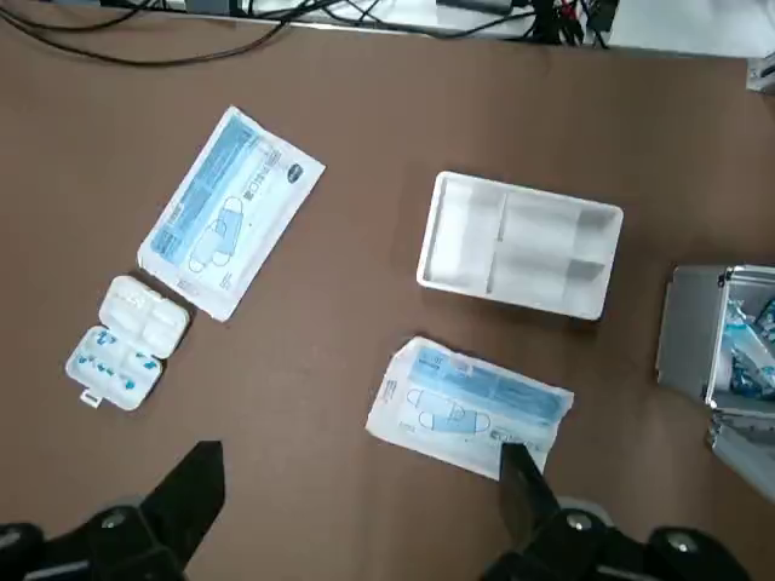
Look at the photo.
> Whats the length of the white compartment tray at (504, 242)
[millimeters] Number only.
236
